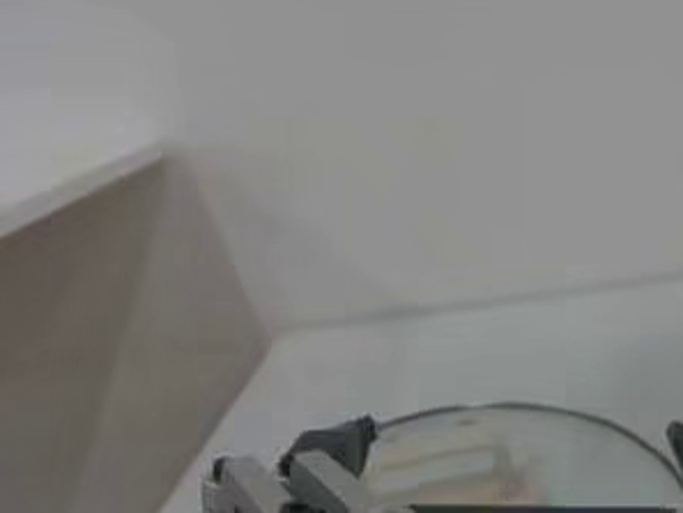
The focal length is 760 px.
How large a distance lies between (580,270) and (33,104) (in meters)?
0.53

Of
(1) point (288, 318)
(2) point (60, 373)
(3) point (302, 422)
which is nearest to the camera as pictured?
(3) point (302, 422)

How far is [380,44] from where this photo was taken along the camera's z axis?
0.67m

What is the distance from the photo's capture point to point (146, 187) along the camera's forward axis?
76.7cm

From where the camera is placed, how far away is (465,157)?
0.68m

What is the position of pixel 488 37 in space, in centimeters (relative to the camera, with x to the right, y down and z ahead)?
(12.7, -18.9, 64.1)

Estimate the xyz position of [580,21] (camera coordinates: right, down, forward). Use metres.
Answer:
(0.203, -0.201, 0.618)

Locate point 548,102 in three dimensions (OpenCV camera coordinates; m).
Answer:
(0.183, -0.137, 0.649)

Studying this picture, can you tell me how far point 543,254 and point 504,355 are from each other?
0.13 meters

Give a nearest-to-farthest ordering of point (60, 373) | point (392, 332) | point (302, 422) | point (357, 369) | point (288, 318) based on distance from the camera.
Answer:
point (302, 422) < point (357, 369) < point (392, 332) < point (288, 318) < point (60, 373)

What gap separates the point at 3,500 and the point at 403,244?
0.57 meters

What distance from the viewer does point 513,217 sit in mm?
693

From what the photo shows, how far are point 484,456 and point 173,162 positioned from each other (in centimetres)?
45.9

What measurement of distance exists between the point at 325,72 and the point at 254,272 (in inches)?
8.31

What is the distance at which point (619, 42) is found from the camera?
0.62 m

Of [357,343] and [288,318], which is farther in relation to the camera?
[288,318]

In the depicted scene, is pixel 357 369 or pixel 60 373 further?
pixel 60 373

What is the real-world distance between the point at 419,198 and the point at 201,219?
0.21 metres

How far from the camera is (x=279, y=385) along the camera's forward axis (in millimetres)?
675

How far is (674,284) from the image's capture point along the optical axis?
654 millimetres

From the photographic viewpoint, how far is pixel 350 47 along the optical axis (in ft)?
2.21

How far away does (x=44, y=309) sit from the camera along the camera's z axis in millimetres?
843

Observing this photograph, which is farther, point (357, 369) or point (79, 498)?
point (79, 498)
